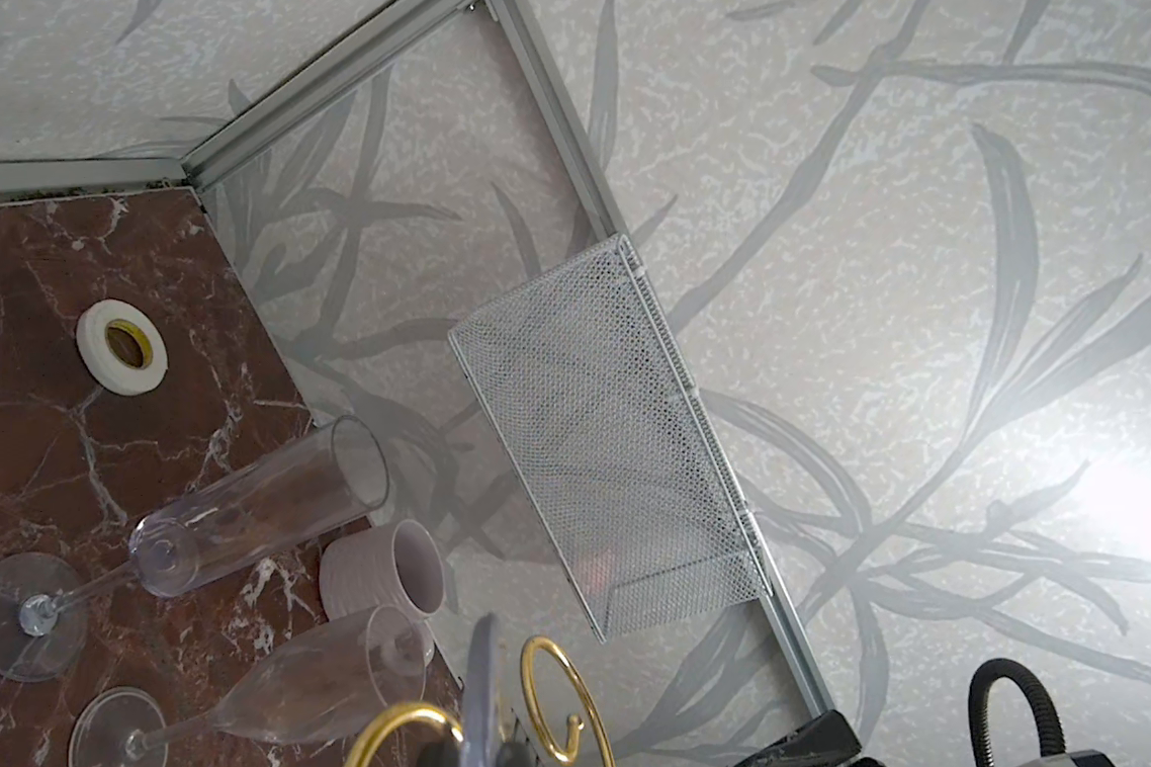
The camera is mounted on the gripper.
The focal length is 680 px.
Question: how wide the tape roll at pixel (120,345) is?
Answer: about 2.5 in

